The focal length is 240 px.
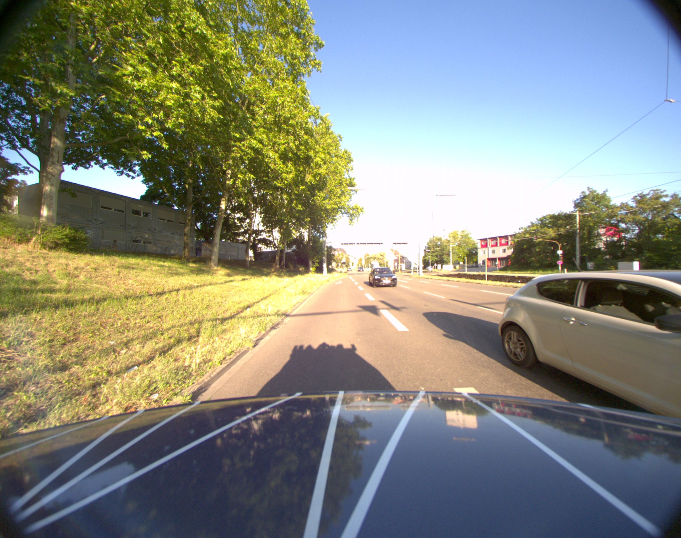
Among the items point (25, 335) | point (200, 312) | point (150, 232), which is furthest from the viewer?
point (150, 232)

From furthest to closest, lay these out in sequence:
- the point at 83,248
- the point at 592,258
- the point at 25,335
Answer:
the point at 592,258, the point at 83,248, the point at 25,335

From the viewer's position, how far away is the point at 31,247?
8781mm

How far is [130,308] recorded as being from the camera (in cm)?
655

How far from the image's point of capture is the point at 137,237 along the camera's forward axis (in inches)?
967

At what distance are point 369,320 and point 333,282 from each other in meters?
20.4

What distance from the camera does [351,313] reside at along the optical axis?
29.9 ft

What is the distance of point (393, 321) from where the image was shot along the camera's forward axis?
25.0 feet

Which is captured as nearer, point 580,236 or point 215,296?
point 215,296

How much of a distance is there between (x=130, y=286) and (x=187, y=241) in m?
18.7

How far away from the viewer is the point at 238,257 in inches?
1507

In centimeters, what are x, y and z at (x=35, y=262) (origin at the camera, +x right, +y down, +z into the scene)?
(-1030, -32, 804)

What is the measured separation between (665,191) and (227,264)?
6016 centimetres

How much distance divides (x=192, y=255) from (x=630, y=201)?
62.4 meters

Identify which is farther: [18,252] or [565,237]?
[565,237]

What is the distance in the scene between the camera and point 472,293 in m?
14.2

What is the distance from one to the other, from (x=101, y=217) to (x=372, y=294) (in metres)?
25.5

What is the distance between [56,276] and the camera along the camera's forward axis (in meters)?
7.35

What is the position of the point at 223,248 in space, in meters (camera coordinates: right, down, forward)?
(-17.66, -3.39, 35.57)

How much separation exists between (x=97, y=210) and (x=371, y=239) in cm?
3318

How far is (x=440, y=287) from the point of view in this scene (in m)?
18.9

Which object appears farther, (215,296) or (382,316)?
(215,296)

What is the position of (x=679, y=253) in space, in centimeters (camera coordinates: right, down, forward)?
(4144, -226, 2933)
